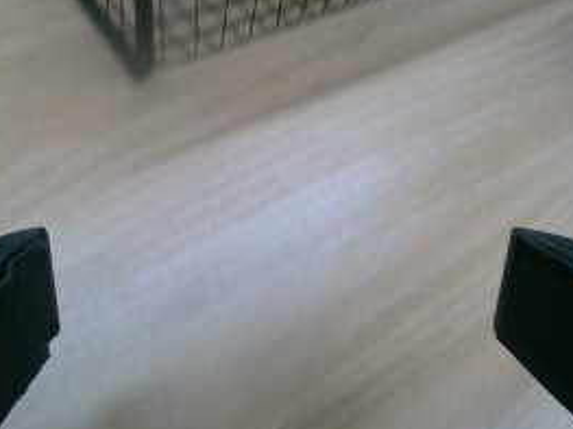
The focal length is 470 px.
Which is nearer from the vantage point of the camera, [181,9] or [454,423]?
[454,423]

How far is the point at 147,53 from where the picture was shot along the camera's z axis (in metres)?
0.17

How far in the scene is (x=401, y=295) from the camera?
0.15 m

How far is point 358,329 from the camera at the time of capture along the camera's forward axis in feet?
0.45

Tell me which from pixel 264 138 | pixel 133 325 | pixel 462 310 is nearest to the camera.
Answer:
pixel 133 325

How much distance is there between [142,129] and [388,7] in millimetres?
136

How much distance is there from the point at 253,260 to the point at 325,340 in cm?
3.1

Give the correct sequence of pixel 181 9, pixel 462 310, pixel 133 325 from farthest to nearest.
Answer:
pixel 181 9, pixel 462 310, pixel 133 325

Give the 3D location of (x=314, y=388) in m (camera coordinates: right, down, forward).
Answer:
(0.007, 0.046, 0.125)

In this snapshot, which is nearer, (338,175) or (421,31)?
(338,175)

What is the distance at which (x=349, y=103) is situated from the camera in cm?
18.8

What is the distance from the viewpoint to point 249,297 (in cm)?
13.6

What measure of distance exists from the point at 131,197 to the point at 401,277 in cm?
8.8

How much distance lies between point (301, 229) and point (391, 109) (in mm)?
69

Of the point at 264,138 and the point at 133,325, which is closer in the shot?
the point at 133,325

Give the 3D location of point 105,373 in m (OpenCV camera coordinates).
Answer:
(-0.046, 0.041, 0.116)

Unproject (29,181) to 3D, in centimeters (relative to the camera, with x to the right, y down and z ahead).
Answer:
(-8.2, -1.1, 14.2)

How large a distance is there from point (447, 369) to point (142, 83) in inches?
5.52

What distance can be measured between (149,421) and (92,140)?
94 millimetres

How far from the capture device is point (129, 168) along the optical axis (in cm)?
15.2

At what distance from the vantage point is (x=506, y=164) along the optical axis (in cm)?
18.4

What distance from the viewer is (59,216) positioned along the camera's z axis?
13.7 centimetres

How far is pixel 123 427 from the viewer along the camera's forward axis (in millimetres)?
110
